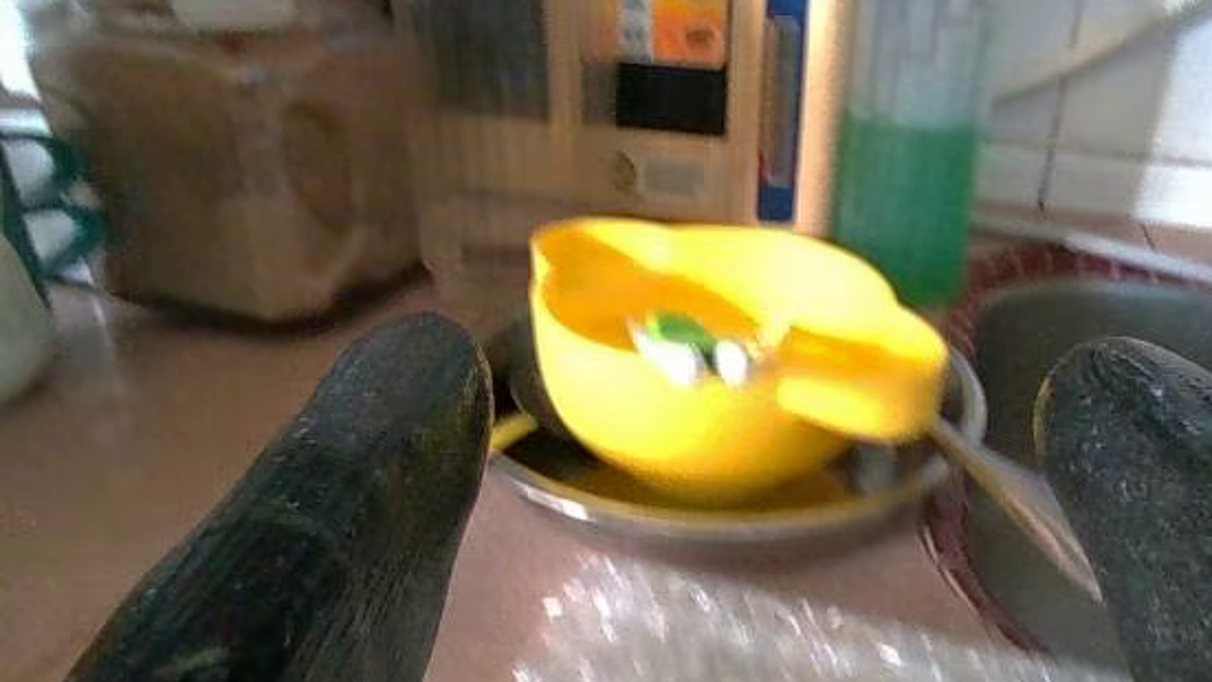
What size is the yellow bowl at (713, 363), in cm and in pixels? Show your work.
Actual size ≈ 11.0 cm
Opposite edges: (537, 353), (941, 378)
Size in the image = √((941 − 537)² + (378 − 353)²) = 405 px
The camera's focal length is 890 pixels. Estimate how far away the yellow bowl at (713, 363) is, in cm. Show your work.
Depth = focal length × actual size ÷ size in the image = 890 × 11.0 ÷ 405 = 24.2 cm
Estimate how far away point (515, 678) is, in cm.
18.3
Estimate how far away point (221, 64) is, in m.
0.302
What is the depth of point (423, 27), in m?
0.356
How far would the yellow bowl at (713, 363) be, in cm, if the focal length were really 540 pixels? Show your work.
Depth = focal length × actual size ÷ size in the image = 540 × 11.0 ÷ 405 = 14.7 cm
